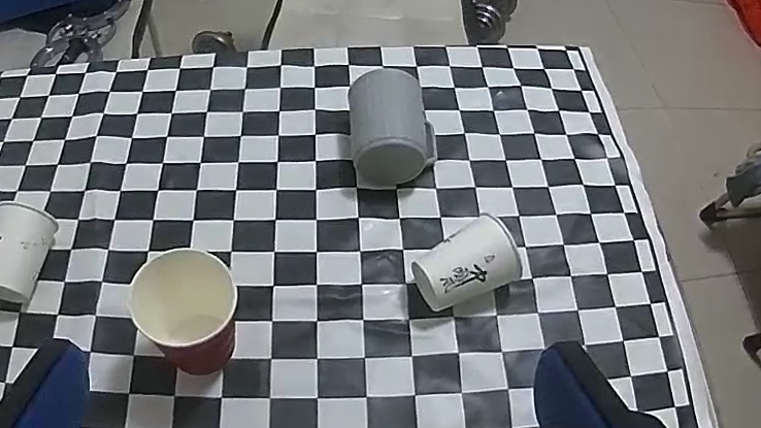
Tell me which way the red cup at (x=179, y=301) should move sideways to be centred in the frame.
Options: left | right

right

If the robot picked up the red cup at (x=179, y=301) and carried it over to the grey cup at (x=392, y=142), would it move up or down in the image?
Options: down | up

up

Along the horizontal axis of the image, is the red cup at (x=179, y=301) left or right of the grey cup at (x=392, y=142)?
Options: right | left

left

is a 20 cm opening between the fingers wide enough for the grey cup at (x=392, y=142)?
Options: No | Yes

Yes

